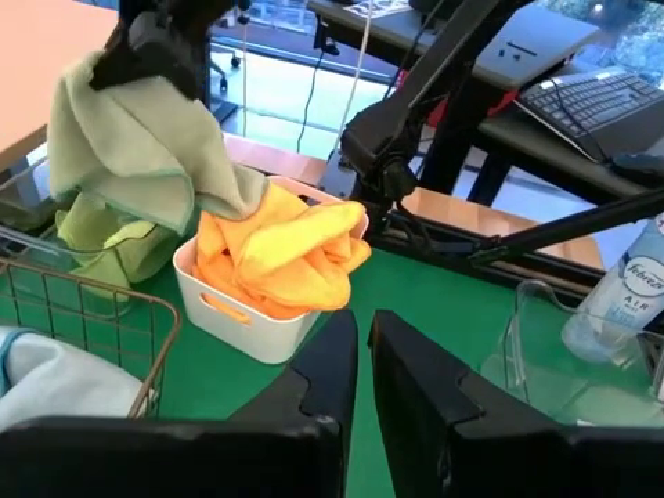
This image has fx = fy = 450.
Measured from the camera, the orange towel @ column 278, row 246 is 378 millimeters away.
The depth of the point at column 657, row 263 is 427 millimeters.
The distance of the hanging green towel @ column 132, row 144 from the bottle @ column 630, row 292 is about 489 millimeters.
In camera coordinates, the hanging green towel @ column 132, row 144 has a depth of 375 millimeters.
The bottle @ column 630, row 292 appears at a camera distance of 452 millimeters.
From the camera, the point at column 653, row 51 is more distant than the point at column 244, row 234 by 2403 millimeters.
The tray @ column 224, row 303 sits 400 millimeters from the camera.
